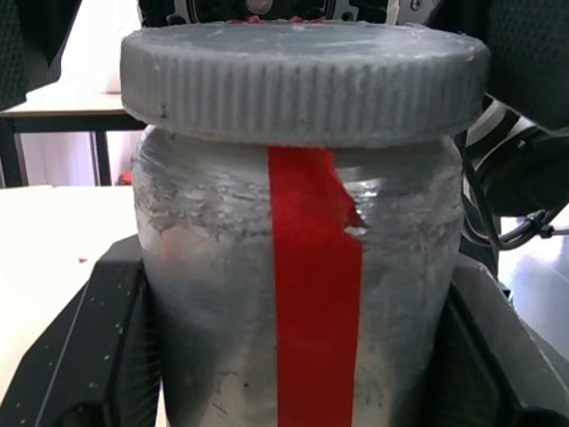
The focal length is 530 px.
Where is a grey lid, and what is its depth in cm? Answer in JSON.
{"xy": [269, 84], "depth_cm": 5.5}
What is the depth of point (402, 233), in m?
0.061
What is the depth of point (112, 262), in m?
0.081
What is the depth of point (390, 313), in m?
0.064
